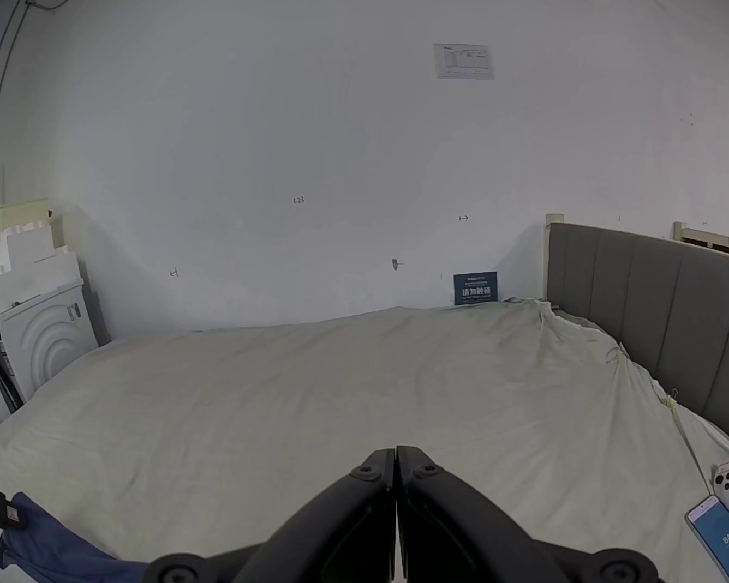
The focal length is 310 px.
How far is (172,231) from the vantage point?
120.9 centimetres

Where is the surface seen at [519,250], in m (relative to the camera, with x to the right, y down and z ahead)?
(0.608, -0.174, 1.123)

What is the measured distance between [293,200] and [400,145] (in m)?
0.450

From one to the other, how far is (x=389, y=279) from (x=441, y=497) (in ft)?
3.728

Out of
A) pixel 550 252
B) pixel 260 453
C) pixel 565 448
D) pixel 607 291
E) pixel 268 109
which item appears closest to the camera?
pixel 565 448

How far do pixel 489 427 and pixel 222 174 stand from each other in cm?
125.9

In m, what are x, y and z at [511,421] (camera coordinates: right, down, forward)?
(0.256, 0.228, 0.470)

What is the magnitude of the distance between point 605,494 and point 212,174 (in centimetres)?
149.8

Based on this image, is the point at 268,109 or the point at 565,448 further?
the point at 268,109

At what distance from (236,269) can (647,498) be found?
140.7 cm

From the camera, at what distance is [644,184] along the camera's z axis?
976 millimetres

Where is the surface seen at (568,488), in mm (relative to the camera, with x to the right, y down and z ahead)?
(278, 274, 306)

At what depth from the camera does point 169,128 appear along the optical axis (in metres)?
1.091

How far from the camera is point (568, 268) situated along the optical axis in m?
0.861

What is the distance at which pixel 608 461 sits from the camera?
12.56 inches

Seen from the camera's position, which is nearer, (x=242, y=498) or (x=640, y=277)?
(x=242, y=498)

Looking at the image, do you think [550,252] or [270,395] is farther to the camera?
[550,252]

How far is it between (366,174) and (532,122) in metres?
0.692

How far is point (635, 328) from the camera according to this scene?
0.520 m

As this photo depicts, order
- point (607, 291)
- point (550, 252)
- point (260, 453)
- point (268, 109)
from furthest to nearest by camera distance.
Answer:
1. point (268, 109)
2. point (550, 252)
3. point (607, 291)
4. point (260, 453)

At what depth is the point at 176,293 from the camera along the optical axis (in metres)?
1.280

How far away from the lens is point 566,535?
0.243m

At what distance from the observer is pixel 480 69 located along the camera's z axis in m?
0.956
